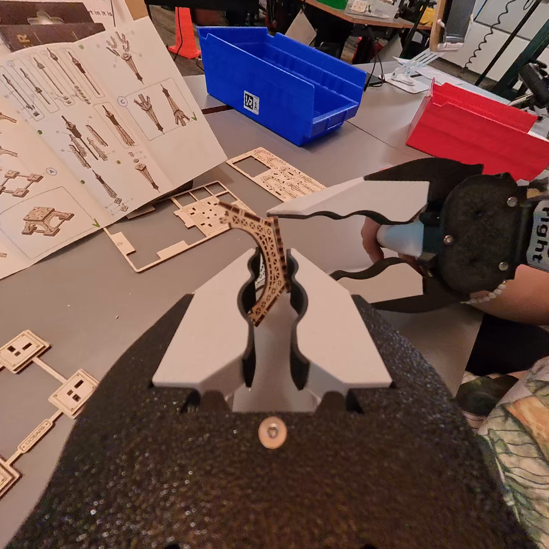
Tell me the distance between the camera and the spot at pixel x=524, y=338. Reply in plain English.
The distance between the lens and the spot at pixel x=524, y=338 is 32.2 cm.
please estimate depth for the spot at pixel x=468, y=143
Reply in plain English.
The spot at pixel x=468, y=143 lies at roughly 53.0 cm from the camera.
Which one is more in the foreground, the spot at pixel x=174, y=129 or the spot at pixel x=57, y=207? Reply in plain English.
The nearer to the camera, of the spot at pixel x=174, y=129 and the spot at pixel x=57, y=207, is the spot at pixel x=57, y=207.
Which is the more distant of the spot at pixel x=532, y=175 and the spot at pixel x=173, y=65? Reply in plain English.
Of the pair the spot at pixel x=532, y=175 and the spot at pixel x=173, y=65, the one farther out is the spot at pixel x=532, y=175.
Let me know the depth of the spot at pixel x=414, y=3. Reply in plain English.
From the viewpoint of this photo, the spot at pixel x=414, y=3 is 301.8 cm away.
